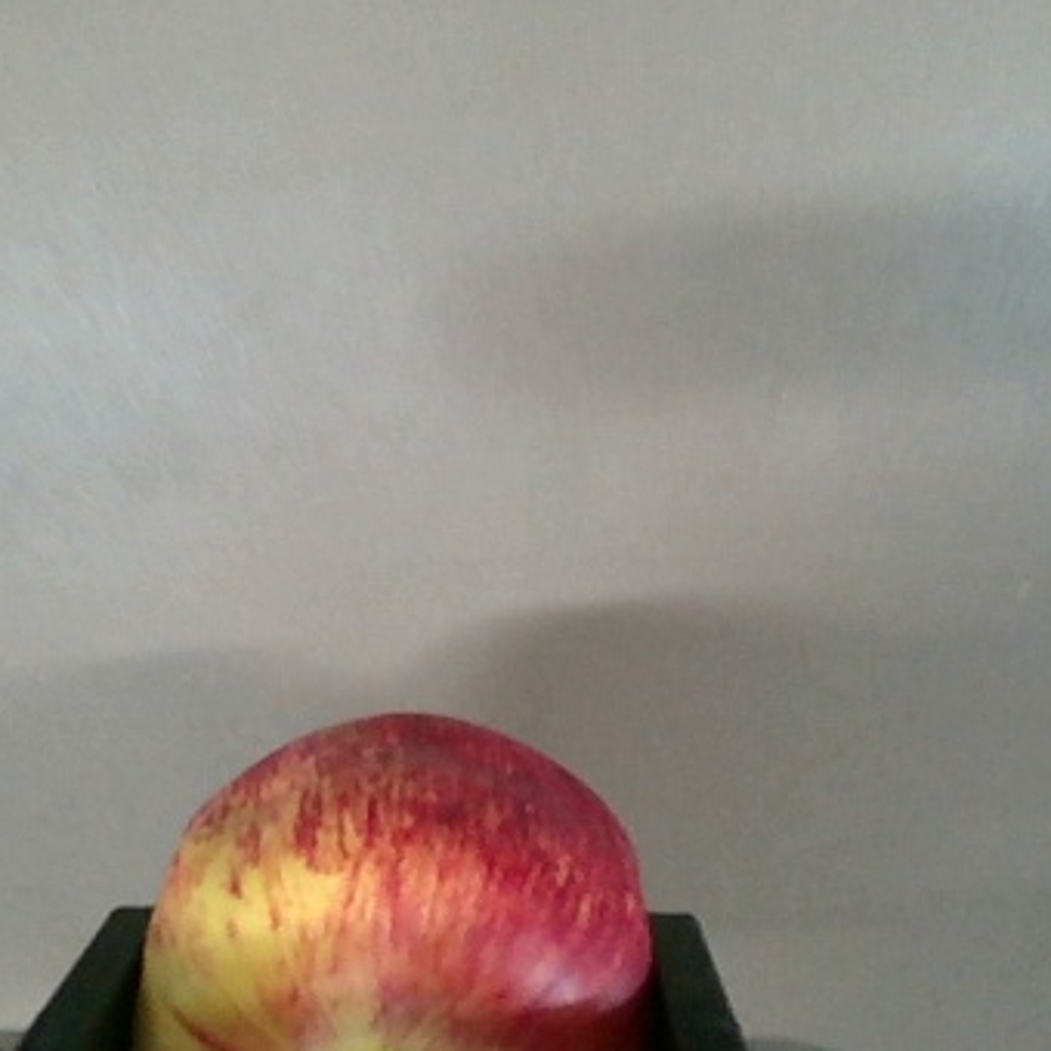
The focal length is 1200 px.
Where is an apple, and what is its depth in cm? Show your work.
Location: (394, 990)
Opposite edges: (140, 998), (647, 998)
Apparent size = 647 - 140 = 507 px
Actual size ≈ 5.6 cm
Distance = focal length * actual size / apparent size = 1200 * 5.6 / 507 = 13.3 cm
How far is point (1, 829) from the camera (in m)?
0.251
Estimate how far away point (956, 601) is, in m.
0.234
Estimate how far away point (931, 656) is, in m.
0.236
